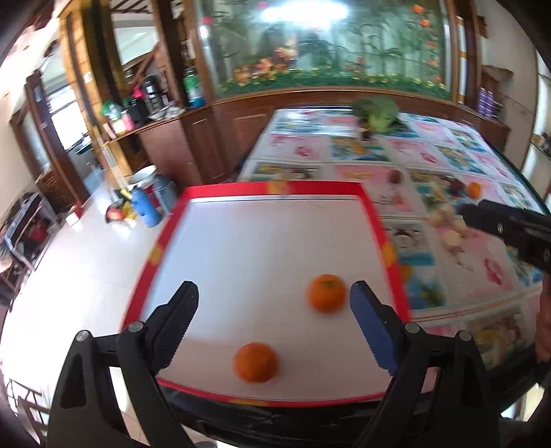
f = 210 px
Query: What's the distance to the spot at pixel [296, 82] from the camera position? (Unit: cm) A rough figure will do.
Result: around 114 cm
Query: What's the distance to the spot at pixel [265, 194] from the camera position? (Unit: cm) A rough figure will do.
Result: around 30 cm
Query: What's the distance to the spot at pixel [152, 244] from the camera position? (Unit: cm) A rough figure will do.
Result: around 141 cm
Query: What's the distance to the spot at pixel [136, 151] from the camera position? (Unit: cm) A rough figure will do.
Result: around 164 cm
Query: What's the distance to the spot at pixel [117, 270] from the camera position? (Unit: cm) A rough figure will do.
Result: around 128 cm
